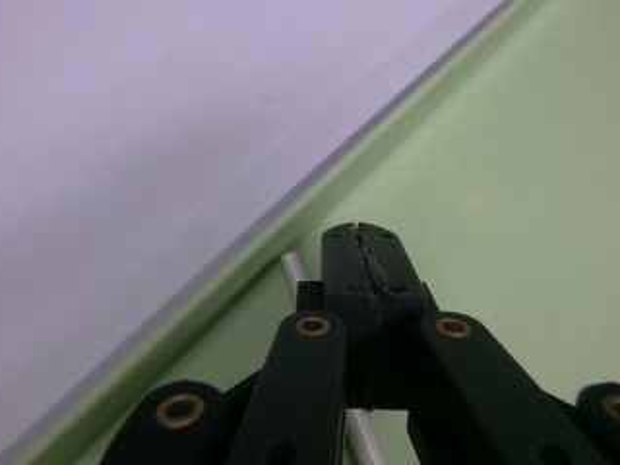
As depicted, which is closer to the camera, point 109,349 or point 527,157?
point 109,349

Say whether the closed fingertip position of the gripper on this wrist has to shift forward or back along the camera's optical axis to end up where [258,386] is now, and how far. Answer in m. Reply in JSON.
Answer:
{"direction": "back", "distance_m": 0.056}

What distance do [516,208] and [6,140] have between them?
153 millimetres

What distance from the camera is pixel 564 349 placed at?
11.7 centimetres

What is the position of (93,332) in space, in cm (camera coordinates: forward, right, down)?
(10.4, -5.3, 2.5)

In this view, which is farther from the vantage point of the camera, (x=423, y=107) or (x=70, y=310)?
(x=423, y=107)

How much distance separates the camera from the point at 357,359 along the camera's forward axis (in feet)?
0.26

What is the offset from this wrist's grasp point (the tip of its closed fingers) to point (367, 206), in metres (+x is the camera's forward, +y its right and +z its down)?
(0.011, 0.005, -0.015)

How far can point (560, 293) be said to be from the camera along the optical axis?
0.403 ft

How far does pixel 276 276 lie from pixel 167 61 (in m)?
0.08

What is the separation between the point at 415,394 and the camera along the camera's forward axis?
0.247 ft

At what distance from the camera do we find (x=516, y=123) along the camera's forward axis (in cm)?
14.5

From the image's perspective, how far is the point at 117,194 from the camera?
118 mm

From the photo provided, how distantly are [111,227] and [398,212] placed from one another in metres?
0.08

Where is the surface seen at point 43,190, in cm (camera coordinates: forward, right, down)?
(11.6, -7.3, -1.1)

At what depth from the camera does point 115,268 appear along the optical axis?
111mm

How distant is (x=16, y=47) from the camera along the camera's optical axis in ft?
0.43

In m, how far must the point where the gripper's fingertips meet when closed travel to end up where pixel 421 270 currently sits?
0.02

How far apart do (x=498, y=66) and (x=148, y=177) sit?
0.425 feet

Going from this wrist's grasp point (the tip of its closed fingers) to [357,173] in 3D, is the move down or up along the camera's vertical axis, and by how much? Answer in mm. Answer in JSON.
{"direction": "up", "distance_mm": 25}

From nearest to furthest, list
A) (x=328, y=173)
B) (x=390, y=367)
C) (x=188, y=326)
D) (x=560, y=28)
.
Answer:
(x=390, y=367) → (x=188, y=326) → (x=328, y=173) → (x=560, y=28)

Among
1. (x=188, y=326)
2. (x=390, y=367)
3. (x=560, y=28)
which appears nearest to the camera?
(x=390, y=367)

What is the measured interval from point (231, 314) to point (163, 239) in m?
0.03

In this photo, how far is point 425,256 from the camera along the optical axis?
0.398ft

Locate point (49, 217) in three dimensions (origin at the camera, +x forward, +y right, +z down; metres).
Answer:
(0.113, -0.070, -0.004)

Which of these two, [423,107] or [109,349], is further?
[423,107]

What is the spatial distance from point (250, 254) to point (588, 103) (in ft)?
0.46
